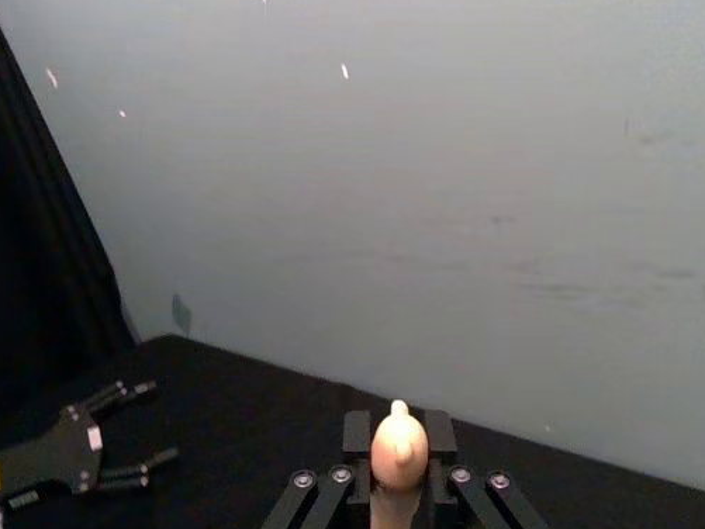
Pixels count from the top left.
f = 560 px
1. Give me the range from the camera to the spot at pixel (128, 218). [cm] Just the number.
89.9
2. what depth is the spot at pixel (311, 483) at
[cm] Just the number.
13.1
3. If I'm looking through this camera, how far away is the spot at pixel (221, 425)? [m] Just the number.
0.663
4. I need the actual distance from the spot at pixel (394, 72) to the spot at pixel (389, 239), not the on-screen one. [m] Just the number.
0.159
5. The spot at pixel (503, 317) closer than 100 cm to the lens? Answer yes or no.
yes
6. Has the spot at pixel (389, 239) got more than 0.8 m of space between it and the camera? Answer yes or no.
no
